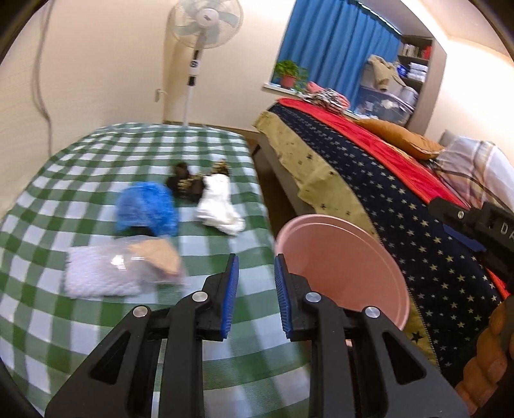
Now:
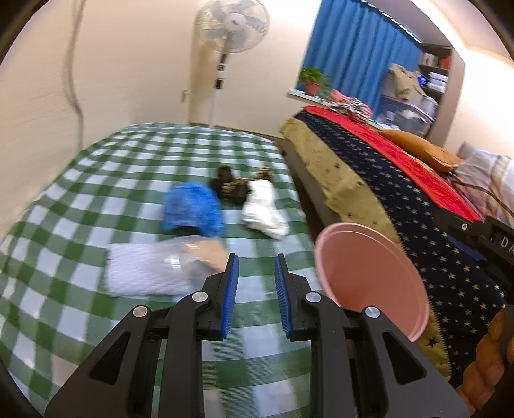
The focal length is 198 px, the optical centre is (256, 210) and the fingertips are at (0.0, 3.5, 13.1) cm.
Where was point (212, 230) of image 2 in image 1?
[164, 228]
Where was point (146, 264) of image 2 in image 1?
[99, 265]
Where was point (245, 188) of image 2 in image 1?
[201, 184]
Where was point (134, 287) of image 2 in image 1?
[89, 289]
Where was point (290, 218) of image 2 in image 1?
[248, 213]
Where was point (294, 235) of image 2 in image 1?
[251, 231]
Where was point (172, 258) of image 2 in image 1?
[117, 258]
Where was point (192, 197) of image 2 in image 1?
[144, 197]
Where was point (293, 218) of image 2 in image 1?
[251, 212]
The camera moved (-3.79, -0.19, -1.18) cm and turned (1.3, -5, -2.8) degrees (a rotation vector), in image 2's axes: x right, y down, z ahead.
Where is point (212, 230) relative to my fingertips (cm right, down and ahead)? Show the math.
In image 1: (164, 228)
Lens distortion: too large to triangulate
Estimated depth ~ 23.5 cm
Right of the camera = (x - centre x) * depth / focal length = (212 - 256) * 23.5 / 198 = -5.2 cm
Down from the camera = (y - centre y) * depth / focal length = (230 - 210) * 23.5 / 198 = 2.4 cm
From the fingertips = (right, down, depth) - fingertips = (-5.2, 2.4, 23.5) - (0.0, 3.5, 13.1) = (-5.2, -1.1, 10.4) cm
If I closed now, would that point be between the fingertips? no
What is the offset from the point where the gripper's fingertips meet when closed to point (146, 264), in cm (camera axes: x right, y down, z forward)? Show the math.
In image 1: (99, 265)
Lens distortion: too large to triangulate
Estimated depth ~ 16.8 cm
Right of the camera ~ -10.8 cm
Down from the camera ~ 5.3 cm
From the fingertips = (right, down, depth) - fingertips = (-10.8, 5.3, 16.8) - (0.0, 3.5, 13.1) = (-10.8, 1.8, 3.7) cm
If I closed now, would that point be between the fingertips? no
